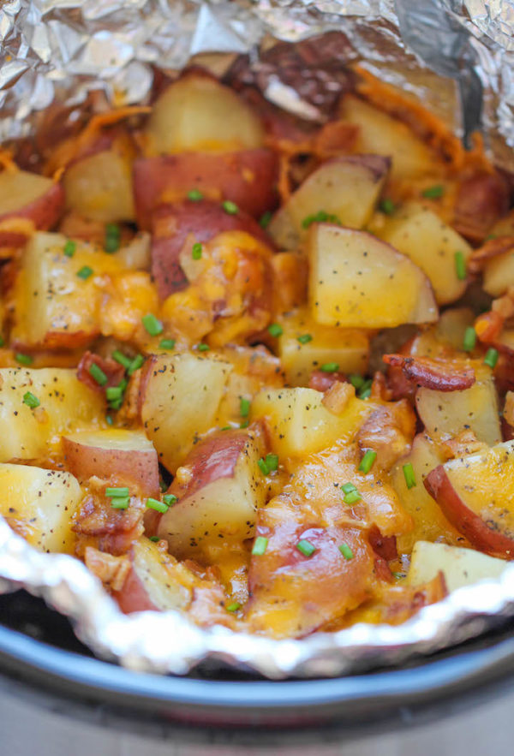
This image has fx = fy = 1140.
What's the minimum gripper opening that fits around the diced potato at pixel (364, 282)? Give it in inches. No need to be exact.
1 inch
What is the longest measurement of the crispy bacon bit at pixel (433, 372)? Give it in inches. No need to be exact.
1 inch
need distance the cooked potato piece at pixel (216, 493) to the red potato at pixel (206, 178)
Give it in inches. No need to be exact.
4 inches
